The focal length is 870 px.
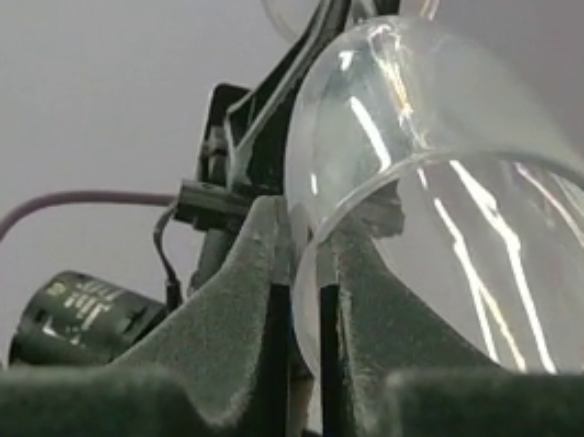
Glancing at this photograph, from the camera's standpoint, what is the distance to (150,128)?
86.8 centimetres

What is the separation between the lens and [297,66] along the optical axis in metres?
0.283

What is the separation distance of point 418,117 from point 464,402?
0.123m

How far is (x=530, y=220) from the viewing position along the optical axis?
0.165 metres

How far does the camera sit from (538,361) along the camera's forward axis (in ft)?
0.521

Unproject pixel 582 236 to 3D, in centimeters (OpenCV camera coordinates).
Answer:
(5.2, 0.3, 15.5)

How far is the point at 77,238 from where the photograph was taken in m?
0.864

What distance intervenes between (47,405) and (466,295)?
14.2cm

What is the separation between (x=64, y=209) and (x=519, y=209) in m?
0.746

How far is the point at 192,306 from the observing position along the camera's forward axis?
0.098m

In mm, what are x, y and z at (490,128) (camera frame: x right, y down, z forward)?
(35, -16, 150)

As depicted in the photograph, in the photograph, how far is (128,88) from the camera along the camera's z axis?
2.841 ft

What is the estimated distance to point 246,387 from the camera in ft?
0.240

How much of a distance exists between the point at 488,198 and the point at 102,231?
0.732 meters

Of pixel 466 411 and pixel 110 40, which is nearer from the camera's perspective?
pixel 466 411

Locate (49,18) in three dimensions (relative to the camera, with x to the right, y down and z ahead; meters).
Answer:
(-0.244, -0.201, 0.856)

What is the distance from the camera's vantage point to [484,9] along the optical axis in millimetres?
907

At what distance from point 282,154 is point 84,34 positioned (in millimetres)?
629

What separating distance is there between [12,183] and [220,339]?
81.0cm
